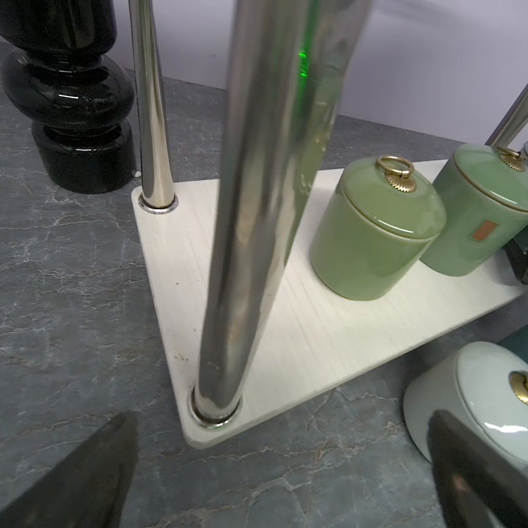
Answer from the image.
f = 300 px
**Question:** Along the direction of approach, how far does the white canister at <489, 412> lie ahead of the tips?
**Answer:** 6.1 cm.

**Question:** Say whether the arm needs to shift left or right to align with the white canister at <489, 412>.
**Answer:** Right.

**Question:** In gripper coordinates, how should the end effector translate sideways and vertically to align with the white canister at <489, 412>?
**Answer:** 13.3 cm right / 7.3 cm down.

